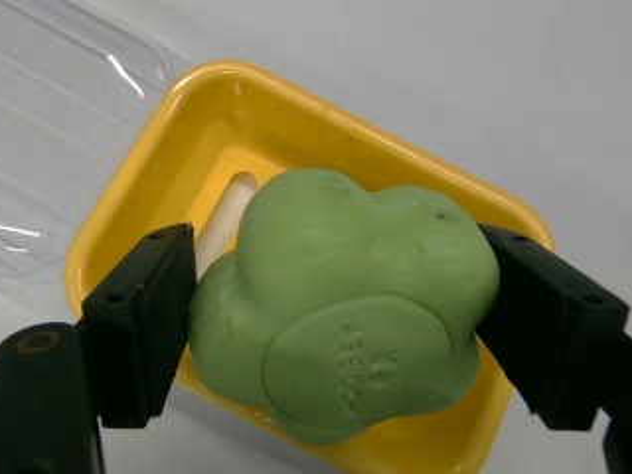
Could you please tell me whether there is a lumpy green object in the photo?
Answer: Yes, there is a lumpy green object.
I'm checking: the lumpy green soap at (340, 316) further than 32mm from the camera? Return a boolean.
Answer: True
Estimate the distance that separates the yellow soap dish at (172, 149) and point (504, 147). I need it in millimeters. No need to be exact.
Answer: 128mm.
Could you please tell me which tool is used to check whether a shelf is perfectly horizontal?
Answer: A spirit level
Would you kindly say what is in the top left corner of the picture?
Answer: A clear plastic piece
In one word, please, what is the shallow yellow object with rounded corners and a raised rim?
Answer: Dish
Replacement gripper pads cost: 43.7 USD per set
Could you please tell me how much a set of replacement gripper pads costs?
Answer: A set of replacement gripper pads costs 43.7 USD.
